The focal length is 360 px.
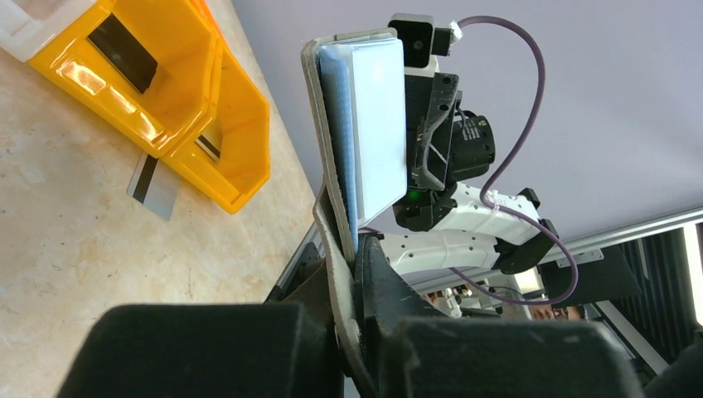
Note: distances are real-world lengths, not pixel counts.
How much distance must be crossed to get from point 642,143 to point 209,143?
0.872 metres

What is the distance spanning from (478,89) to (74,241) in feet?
2.451

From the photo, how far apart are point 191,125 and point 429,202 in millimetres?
271

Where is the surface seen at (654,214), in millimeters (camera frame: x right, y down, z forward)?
(689, 36, 821)

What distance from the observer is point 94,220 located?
296 mm

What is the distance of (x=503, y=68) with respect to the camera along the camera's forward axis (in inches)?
29.72

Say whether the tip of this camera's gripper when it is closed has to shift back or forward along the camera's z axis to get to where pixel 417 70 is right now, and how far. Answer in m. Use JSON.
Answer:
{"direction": "forward", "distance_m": 0.188}

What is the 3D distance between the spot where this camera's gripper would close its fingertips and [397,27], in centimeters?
24.8

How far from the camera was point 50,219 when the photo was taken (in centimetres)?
26.2

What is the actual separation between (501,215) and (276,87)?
0.578 metres

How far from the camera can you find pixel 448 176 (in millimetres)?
415

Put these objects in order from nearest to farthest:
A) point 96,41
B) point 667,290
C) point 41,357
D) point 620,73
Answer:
point 41,357 < point 96,41 < point 620,73 < point 667,290

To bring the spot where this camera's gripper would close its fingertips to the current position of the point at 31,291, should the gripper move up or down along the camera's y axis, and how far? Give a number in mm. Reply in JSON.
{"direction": "down", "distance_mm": 43}

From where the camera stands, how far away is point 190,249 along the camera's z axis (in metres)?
0.393

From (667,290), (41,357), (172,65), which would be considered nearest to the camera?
(41,357)

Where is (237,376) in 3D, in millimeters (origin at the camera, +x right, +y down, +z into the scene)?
(-10, 15, 30)

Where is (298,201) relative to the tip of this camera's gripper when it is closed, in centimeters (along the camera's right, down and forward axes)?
(-12.1, -1.5, 59.0)

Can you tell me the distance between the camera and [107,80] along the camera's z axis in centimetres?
29.9

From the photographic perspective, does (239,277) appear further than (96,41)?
Yes

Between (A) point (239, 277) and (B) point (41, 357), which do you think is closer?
(B) point (41, 357)

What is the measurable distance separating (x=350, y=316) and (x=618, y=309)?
4608mm

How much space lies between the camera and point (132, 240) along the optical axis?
325 mm

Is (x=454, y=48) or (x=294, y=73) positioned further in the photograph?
(x=294, y=73)

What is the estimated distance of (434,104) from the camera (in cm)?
28.9

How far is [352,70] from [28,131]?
0.301 metres

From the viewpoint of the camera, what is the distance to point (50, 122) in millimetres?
286

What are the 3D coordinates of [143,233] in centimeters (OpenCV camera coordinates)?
(-20.4, 3.3, 33.9)
